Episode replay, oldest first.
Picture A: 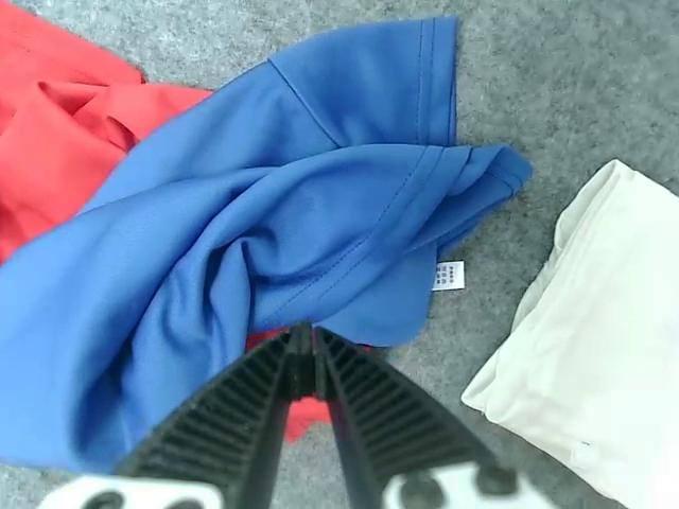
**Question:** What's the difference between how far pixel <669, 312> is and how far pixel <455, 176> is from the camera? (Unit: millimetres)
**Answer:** 45 millimeters

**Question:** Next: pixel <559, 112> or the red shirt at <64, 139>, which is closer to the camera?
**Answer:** The red shirt at <64, 139>

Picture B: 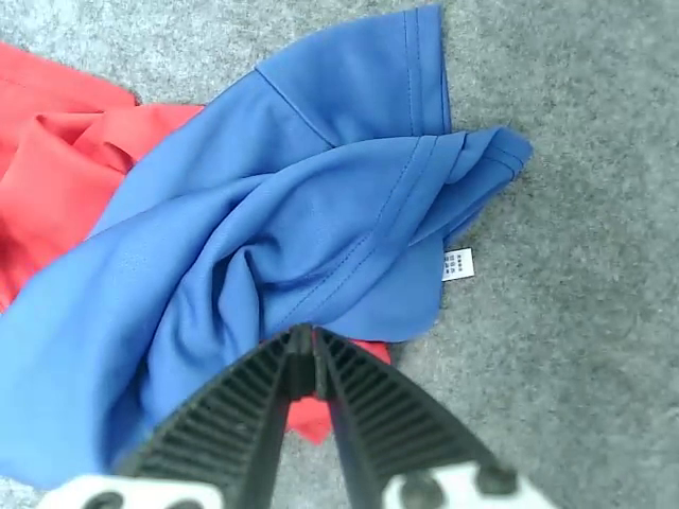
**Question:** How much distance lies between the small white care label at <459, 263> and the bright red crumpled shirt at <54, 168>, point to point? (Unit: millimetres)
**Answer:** 195 millimeters

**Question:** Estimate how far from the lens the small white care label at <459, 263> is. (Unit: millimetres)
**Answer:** 235 millimeters

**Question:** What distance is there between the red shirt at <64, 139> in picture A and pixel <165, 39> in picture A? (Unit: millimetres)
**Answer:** 71 millimeters

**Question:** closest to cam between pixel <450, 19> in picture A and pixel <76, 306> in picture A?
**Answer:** Pixel <76, 306> in picture A

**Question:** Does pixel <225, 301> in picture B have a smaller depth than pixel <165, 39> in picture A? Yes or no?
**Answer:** Yes

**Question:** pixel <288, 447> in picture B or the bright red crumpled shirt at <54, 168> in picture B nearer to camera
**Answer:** The bright red crumpled shirt at <54, 168> in picture B

